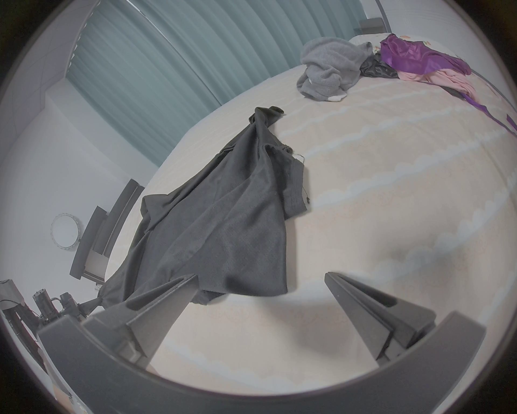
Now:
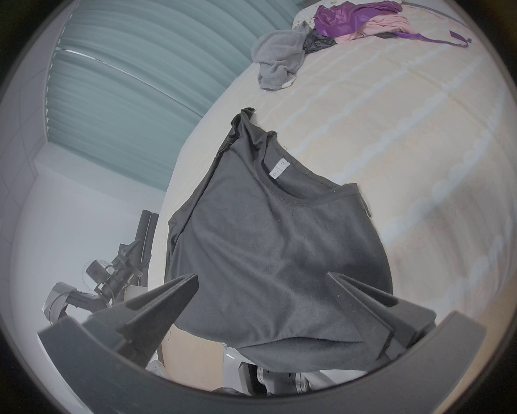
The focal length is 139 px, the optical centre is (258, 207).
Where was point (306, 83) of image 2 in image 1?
[361, 105]
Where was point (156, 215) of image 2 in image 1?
[141, 188]
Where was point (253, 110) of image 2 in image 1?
[281, 113]
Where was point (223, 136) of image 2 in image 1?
[236, 131]
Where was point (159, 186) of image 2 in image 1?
[154, 159]
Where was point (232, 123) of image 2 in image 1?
[250, 119]
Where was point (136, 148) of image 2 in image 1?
[145, 114]
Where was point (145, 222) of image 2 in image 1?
[129, 192]
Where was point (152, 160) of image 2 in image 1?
[156, 132]
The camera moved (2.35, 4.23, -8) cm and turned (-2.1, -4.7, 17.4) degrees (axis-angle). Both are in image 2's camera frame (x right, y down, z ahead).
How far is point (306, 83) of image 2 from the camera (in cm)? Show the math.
Same point in image 1: (361, 105)
Lens distortion: too large to triangulate
Depth ≈ 22.6 cm
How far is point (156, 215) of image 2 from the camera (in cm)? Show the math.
Same point in image 1: (141, 188)
Lens distortion: too large to triangulate
Depth ≈ 205.5 cm
